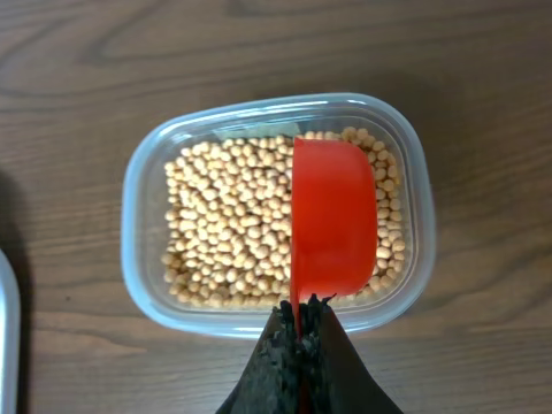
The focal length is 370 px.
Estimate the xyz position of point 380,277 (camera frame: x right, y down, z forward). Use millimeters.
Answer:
(55, 37, 193)

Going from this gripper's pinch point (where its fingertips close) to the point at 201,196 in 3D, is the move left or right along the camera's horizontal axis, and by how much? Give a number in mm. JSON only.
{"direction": "left", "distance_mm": 46}

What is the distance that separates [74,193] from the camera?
309 millimetres

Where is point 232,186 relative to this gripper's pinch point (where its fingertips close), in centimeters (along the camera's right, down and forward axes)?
(-2.8, -4.6, 12.0)

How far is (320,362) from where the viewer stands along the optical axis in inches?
2.61

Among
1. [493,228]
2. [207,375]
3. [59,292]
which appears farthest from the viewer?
[59,292]

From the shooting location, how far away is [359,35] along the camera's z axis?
0.899 feet

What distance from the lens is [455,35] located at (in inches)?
10.12

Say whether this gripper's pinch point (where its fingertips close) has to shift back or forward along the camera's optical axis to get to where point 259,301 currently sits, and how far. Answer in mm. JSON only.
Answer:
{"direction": "forward", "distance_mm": 101}

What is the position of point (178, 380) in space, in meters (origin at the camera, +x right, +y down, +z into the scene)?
(-0.067, 0.121, 0.262)

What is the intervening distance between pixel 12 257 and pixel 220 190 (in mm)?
214

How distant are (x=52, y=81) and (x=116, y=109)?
0.249 feet

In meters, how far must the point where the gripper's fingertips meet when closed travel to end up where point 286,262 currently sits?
0.11

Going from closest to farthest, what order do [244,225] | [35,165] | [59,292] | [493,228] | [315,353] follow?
[315,353] → [244,225] → [493,228] → [59,292] → [35,165]

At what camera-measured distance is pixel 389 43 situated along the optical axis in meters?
0.27

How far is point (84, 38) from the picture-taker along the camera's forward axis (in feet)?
1.10

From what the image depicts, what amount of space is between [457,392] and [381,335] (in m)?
0.05

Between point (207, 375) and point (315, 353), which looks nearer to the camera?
point (315, 353)

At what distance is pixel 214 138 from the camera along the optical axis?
217 mm

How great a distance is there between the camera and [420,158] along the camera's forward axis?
0.578 ft

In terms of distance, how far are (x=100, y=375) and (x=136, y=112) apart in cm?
20.4

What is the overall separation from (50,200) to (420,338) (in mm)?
302

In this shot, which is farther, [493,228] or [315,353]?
[493,228]

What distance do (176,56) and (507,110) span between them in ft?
0.83

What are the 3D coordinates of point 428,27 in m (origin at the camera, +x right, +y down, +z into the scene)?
(0.110, -0.130, 0.263)

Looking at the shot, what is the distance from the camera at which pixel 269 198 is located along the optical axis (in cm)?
20.7

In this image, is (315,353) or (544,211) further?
(544,211)
